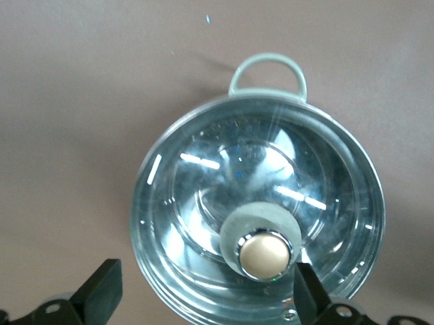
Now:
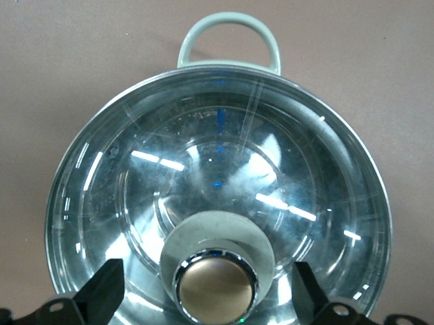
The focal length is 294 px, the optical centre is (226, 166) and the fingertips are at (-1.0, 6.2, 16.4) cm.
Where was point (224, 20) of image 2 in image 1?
[266, 61]
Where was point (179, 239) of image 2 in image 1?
[234, 222]
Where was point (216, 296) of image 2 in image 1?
[265, 260]
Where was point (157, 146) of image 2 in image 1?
[199, 149]
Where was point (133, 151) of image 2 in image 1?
[180, 154]
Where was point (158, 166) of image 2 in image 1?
[201, 164]
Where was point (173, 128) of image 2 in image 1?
[212, 133]
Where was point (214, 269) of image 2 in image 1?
[263, 241]
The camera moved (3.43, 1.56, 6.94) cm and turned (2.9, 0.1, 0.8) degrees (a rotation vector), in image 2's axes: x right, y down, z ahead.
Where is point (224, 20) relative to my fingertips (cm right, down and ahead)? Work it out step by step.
Same point in image 1: (266, 61)
Lens distortion: small
Corrected for the turn = (266, 61) rotated by (-2.9, -0.1, -0.8) degrees = (263, 77)
Shift in y = 77 - 20 = 57 px
Pixels from centre = 77 - 166 = -89 px
Depth = (focal length * move down - pixels from centre * move ahead) / shift = (294 * 1.56 - (-89) * 6.94) / 57 = (458.64 - (-617.66)) / 57 = 1076.3 / 57 = 18.9 cm
Right of the camera = (x - centre x) * depth / focal length = (224 - 226) * 18.9 / 294 = -0.1 cm
Down from the camera = (y - centre y) * depth / focal length = (20 - 166) * 18.9 / 294 = -9.4 cm
From the fingertips = (right, down, depth) - fingertips = (-0.1, -9.4, 18.9) - (-1.0, 6.2, 16.4) = (0.9, -15.6, 2.5) cm
Between the fingers? no
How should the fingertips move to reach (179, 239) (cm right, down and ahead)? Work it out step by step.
Same point in image 1: (234, 222)
Lens distortion: small
Corrected for the turn = (234, 222) rotated by (-2.9, -0.1, -0.8) degrees = (234, 237)
Shift in x = 234 - 179 = 55 px
Pixels from centre = 234 - 226 = 8 px
Depth = (focal length * move right - pixels from centre * move ahead) / shift = (294 * 3.43 - 8 * 6.94) / 55 = (1008.42 - 55.52) / 55 = 952.9 / 55 = 17.3 cm
Right of the camera = (x - centre x) * depth / focal length = (179 - 226) * 17.3 / 294 = -2.8 cm
Down from the camera = (y - centre y) * depth / focal length = (239 - 166) * 17.3 / 294 = 4.3 cm
From the fingertips = (right, down, depth) - fingertips = (-2.8, 4.3, 17.3) - (-1.0, 6.2, 16.4) = (-1.8, -1.9, 0.9) cm
Between the fingers? no
